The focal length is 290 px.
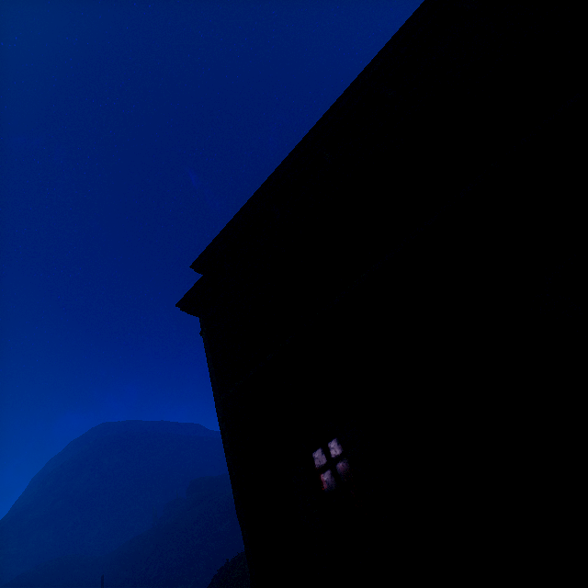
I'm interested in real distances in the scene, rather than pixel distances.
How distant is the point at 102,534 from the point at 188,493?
93.2 ft

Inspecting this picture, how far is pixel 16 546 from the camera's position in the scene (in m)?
68.2

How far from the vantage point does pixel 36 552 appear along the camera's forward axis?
219 ft

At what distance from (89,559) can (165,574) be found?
26.5 metres

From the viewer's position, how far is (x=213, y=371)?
21.7 ft

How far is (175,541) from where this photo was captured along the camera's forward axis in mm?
50094

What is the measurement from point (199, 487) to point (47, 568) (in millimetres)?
29469

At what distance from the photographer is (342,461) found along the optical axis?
26.1 feet

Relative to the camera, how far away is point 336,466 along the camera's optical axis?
25.0 ft

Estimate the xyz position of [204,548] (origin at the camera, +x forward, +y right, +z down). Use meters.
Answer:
(47.34, -14.43, 40.91)

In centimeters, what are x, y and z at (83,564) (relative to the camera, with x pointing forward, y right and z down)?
(5709, -4095, 5254)

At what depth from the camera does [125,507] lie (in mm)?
76688

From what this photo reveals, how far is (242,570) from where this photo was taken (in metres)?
19.4

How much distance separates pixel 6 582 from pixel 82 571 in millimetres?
20918

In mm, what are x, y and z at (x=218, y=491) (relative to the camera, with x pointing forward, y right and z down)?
(60188, -15517, 40533)

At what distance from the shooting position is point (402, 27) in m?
5.98
